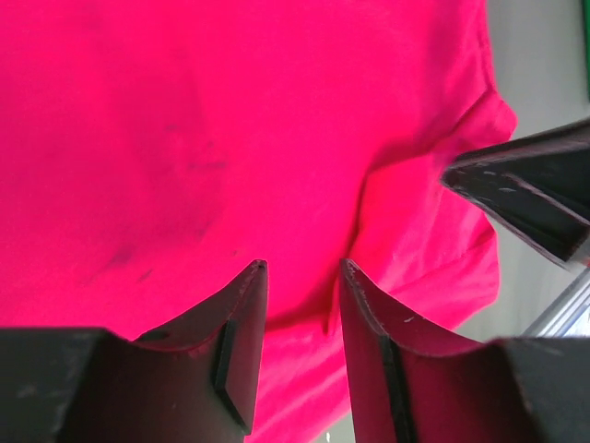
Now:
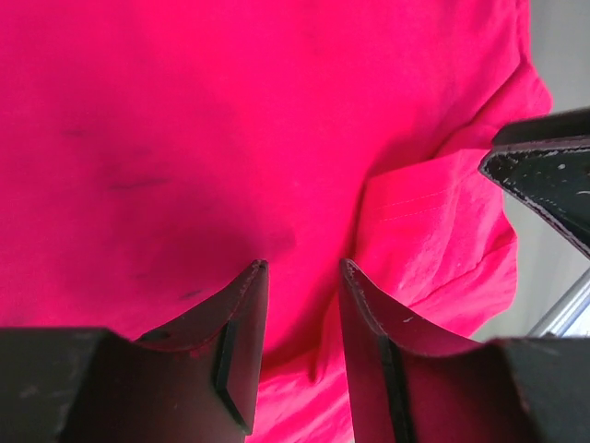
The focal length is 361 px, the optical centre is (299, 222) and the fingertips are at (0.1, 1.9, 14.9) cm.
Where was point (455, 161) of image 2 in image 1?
[437, 166]
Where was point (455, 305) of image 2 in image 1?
[445, 293]
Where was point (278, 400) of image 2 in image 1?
[296, 354]
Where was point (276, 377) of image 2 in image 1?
[293, 332]
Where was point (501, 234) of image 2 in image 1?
[484, 232]
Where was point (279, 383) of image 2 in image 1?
[297, 337]
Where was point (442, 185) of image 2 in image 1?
[426, 186]
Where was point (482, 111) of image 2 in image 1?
[458, 125]
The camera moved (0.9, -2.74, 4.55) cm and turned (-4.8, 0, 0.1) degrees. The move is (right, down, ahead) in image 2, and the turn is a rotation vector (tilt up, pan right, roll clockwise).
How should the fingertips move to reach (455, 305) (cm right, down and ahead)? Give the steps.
Same point in image 1: (445, 293)
Lens distortion: small
Corrected for the turn = (445, 293) rotated by (4.8, 0, -0.1) degrees = (443, 262)
Disparity in y = 262 - 305 = -43 px
Pixels from centre = 262 - 222 = 40 px
Depth = (focal length * move down - pixels from centre * move ahead) / disparity = (361 * (-2.74) - 40 * 4.55) / (-43) = (-989.14 - 182) / (-43) = -1171.14 / (-43) = 27.2 cm
Right of the camera: about 11.9 cm
Down from the camera: about 6.4 cm
Offset = (right, down, depth) - fingertips = (11.9, 6.4, 27.2) - (0.1, 1.9, 14.9) = (11.8, 4.5, 12.3) cm
Is that point where the fingertips would close? no
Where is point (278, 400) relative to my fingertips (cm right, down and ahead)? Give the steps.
Same point in image 1: (296, 354)
Lens distortion: small
Corrected for the turn = (296, 354) rotated by (4.8, 0, -0.1) degrees = (296, 321)
Disparity in y = 321 - 400 = -79 px
Pixels from centre = 321 - 222 = 99 px
Depth = (focal length * move down - pixels from centre * move ahead) / disparity = (361 * (-2.74) - 99 * 4.55) / (-79) = (-989.14 - 450.45) / (-79) = -1439.59 / (-79) = 18.2 cm
Right of the camera = (x - centre x) * depth / focal length = (278 - 299) * 18.2 / 361 = -1.1 cm
Down from the camera = (y - centre y) * depth / focal length = (400 - 222) * 18.2 / 361 = 9.0 cm
Offset = (right, down, depth) - fingertips = (-1.1, 9.0, 18.2) - (0.1, 1.9, 14.9) = (-1.2, 7.1, 3.3) cm
Is that point where the fingertips would close? no
